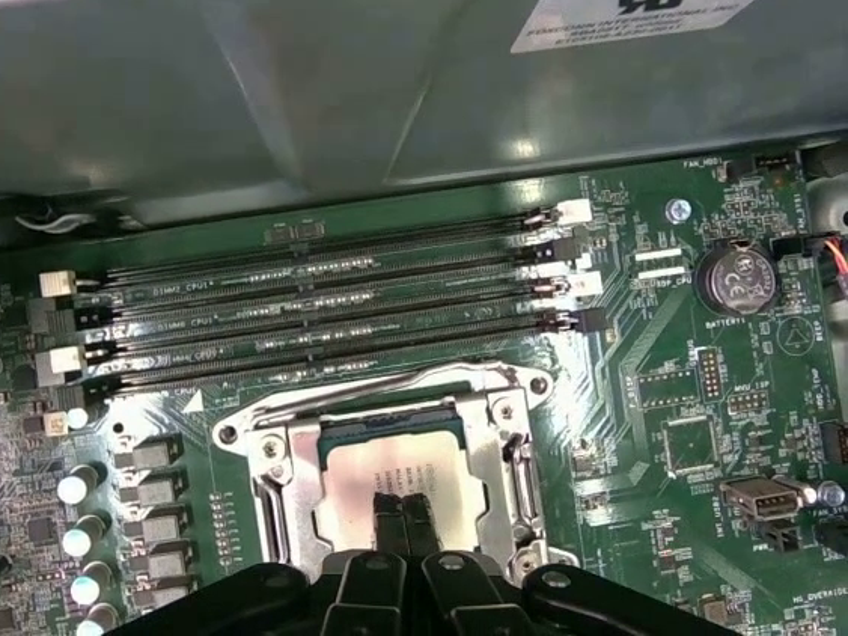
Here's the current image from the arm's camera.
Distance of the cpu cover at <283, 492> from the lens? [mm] Approximately 171mm.
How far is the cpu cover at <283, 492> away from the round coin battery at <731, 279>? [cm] Straight line: 14.8cm.
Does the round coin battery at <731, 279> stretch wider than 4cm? No
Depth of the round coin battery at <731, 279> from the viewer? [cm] Somewhere near 17.9cm.
